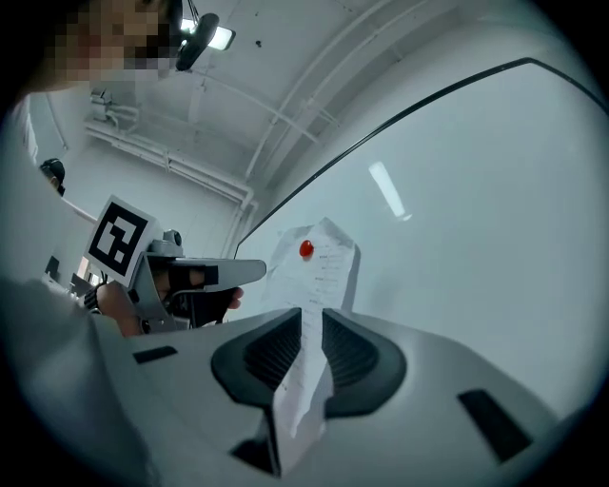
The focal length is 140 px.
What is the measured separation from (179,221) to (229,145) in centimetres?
144.9

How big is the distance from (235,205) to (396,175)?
2.28 metres

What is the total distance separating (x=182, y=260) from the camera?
0.362ft

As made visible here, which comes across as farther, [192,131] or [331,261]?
[192,131]

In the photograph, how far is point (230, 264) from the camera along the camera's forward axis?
142 millimetres

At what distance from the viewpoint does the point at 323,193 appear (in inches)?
10.61

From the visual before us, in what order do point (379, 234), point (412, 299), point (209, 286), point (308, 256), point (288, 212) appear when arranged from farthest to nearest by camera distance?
point (288, 212), point (308, 256), point (379, 234), point (209, 286), point (412, 299)

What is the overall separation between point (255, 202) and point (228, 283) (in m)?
2.15

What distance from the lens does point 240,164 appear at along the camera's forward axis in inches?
82.61

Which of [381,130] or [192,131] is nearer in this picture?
[381,130]

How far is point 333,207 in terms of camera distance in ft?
0.75

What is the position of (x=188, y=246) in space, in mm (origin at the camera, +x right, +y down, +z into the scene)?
(-1456, 76, 1497)

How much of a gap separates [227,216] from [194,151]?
1340 millimetres

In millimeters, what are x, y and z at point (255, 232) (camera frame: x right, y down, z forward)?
(-200, -33, 551)

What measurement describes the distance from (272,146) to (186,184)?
1393 mm

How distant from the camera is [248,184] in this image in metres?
2.21

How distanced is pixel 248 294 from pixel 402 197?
0.42 meters

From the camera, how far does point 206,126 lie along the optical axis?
1588 millimetres

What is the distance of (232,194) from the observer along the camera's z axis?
186.8 cm

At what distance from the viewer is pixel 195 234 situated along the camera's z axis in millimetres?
1592

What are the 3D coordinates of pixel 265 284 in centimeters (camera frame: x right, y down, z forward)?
(-9.1, 10.1, 31.2)

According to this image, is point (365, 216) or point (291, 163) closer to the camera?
point (365, 216)

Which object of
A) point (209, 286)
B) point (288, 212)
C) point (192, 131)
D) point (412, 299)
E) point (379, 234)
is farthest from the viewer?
point (192, 131)
